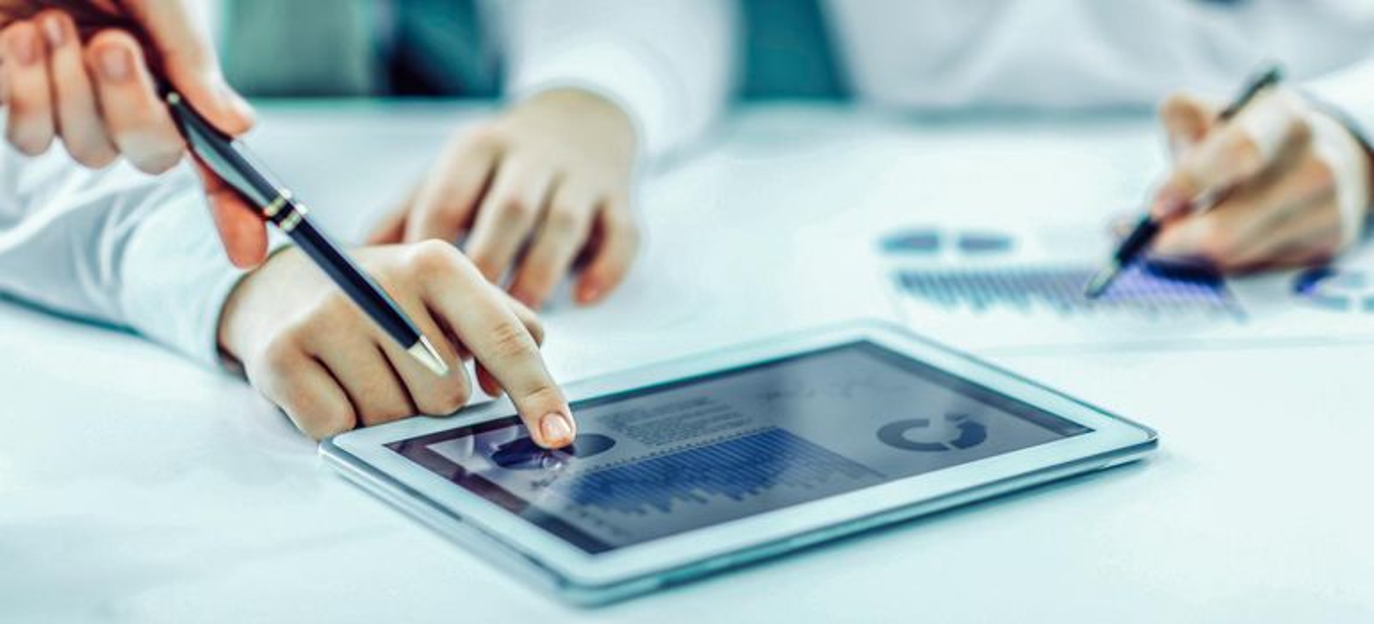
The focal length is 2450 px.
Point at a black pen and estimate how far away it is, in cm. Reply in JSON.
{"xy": [296, 229], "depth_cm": 89.1}
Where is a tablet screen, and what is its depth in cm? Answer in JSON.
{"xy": [735, 444], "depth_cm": 86.3}
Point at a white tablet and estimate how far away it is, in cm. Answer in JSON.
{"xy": [735, 460], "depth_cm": 84.5}
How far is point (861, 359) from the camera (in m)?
0.962
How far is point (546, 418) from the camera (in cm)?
87.1
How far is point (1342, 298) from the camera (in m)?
1.072
